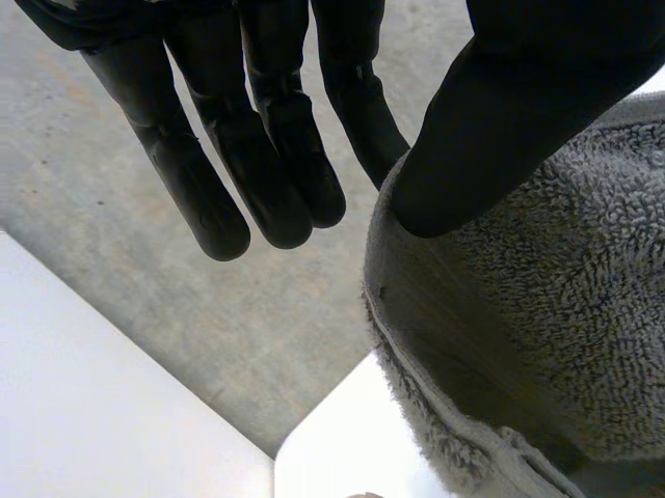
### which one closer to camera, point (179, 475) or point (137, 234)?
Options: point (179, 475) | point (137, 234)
point (179, 475)

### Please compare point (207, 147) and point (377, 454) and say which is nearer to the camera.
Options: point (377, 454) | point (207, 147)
point (377, 454)

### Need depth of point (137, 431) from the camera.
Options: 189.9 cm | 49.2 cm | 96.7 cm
49.2 cm

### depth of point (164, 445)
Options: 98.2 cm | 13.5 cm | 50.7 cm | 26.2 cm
50.7 cm

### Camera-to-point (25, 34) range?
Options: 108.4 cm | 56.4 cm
56.4 cm

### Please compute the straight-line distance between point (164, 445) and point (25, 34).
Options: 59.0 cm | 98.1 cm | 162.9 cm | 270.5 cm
59.0 cm

